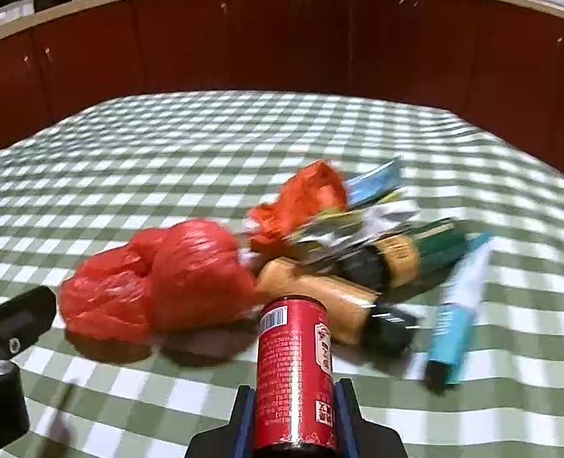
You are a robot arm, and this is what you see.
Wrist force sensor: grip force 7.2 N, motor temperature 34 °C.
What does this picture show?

A gripper is at a red can over a table where a red plastic bag, bottles, crumpled wrappers and a tube are lying.

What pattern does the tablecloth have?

Green and white checks

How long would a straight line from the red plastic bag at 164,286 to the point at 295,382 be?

About 76 millimeters.

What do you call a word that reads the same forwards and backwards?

A word that reads the same in both directions is called a palindrome.

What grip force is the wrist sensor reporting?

The grip force is 7.2 N.

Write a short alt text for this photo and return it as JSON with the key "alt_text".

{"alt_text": "A robot gripper at a red can, with assorted items on a covered table behind it"}

